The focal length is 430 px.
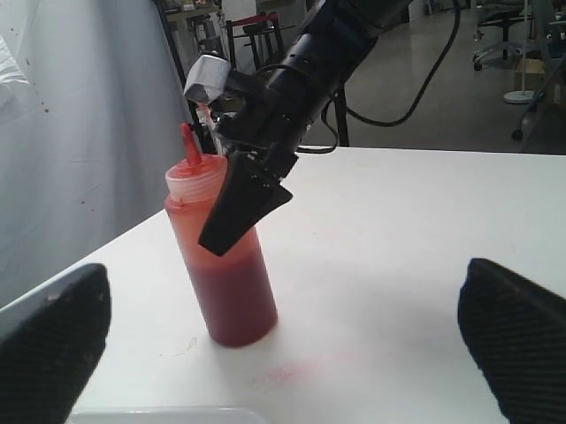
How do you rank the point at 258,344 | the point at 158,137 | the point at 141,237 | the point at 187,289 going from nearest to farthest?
the point at 258,344
the point at 187,289
the point at 141,237
the point at 158,137

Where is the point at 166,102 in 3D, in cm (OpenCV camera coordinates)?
(-39.0, -30.5, 148.5)

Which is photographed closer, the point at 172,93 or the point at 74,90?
the point at 74,90

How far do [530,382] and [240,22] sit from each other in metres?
4.857

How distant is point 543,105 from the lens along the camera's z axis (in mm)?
3394

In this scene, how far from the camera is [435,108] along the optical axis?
385.8 centimetres

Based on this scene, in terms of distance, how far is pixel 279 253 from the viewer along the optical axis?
55.7cm

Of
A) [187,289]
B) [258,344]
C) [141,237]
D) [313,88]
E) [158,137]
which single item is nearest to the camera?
[313,88]

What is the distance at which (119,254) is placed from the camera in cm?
64.8

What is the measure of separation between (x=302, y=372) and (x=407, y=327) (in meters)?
0.105

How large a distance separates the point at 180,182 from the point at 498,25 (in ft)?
18.374

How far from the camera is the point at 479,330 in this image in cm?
10.0

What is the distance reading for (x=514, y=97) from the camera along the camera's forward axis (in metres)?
3.602

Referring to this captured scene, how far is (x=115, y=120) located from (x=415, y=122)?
9.282ft

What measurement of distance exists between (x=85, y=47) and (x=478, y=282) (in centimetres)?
134.5

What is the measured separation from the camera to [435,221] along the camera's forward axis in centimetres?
55.7

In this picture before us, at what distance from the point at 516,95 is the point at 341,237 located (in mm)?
3695

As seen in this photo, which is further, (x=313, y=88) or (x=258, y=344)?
(x=258, y=344)

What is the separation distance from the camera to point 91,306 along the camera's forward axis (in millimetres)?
96

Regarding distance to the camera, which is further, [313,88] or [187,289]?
[187,289]

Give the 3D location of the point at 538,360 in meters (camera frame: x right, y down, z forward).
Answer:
(0.049, 0.032, 0.084)

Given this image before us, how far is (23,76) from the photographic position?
1.101 metres

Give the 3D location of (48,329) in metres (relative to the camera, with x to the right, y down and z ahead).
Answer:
(-0.044, 0.026, 0.084)
